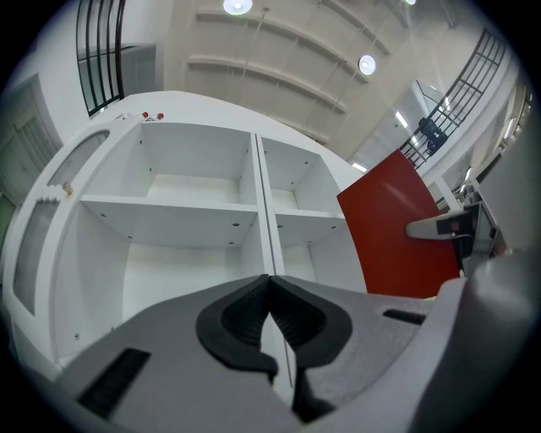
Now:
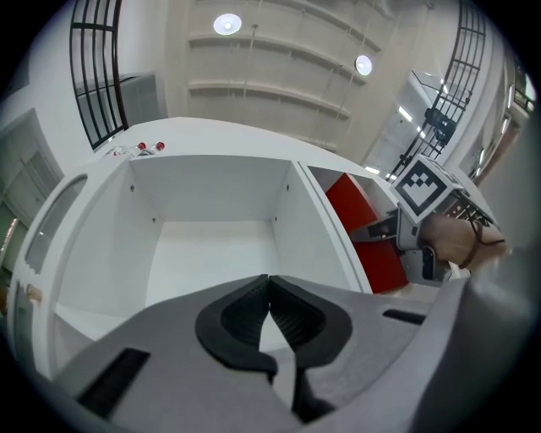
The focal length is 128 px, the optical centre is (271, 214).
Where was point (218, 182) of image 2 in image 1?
[201, 143]
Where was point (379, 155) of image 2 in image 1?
[369, 154]
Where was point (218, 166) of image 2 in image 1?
[202, 132]
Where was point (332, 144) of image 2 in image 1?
[324, 136]
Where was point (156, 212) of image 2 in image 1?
[153, 164]
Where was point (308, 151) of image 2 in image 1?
[289, 136]
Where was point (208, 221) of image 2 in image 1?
[191, 176]
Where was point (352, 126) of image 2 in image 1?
[347, 121]
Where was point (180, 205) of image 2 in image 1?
[172, 159]
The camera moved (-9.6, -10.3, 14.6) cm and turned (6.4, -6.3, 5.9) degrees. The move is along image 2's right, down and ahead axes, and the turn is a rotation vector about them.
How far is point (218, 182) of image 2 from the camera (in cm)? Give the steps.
Same point in image 1: (201, 143)
Lens distortion: too large to triangulate
Depth ≈ 29.8 cm
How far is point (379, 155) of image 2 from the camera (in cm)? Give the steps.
Same point in image 1: (369, 154)
Lens distortion: too large to triangulate
Depth ≈ 375.1 cm
